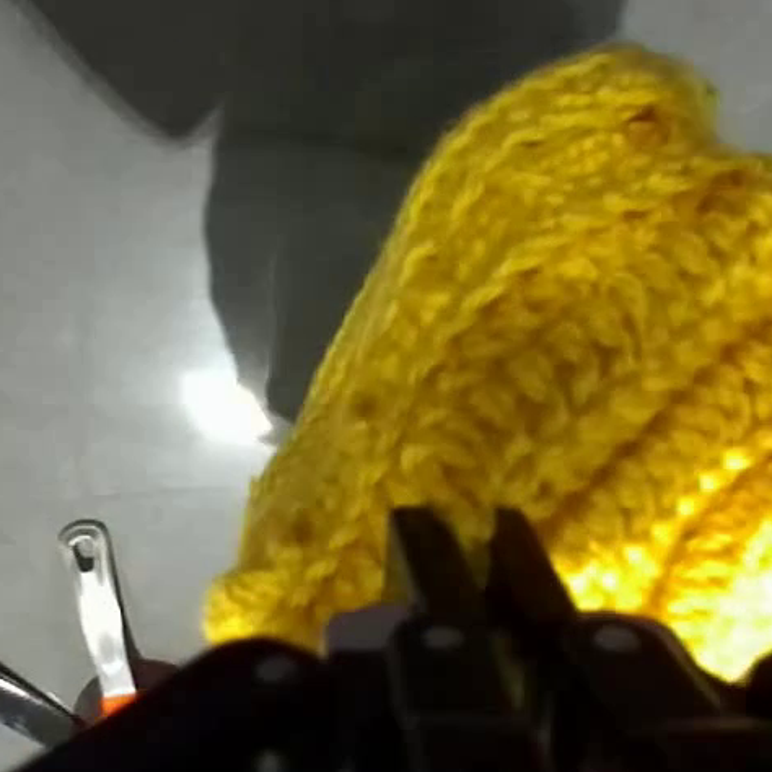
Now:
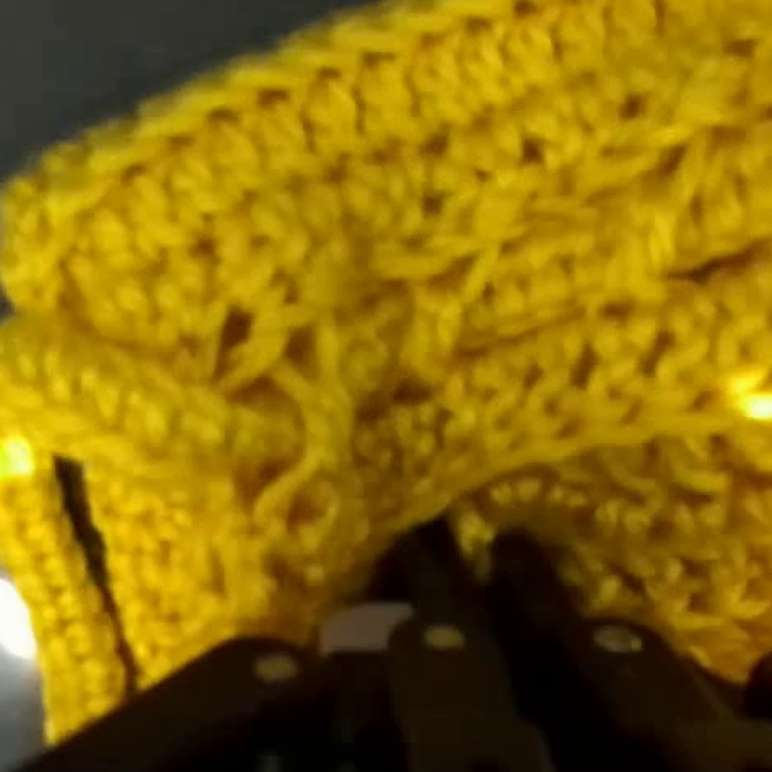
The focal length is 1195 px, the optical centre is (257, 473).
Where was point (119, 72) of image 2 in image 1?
[276, 235]
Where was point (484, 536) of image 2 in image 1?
moved
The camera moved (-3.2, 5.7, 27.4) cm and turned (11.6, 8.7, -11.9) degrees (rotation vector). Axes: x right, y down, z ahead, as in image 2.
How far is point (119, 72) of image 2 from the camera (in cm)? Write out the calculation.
Same point in image 1: (276, 235)
Lens distortion: small
Corrected for the turn = (276, 235) rotated by (-11.6, -8.7, 11.9) degrees = (119, 468)
Shift in y = 468 - 72 = 396 px
Pixels from centre = 468 - 473 = -5 px
Depth = (focal length × move down - pixels from centre × move ahead) / shift = (1195 × 5.7 - (-5) × 27.4) / 396 = (6811.5 - (-137)) / 396 = 6948.5 / 396 = 17.5 cm
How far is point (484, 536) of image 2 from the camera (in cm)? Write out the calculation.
Same point in image 1: it moved, so can't triangulate
Estimated depth ≈ 15.5 cm
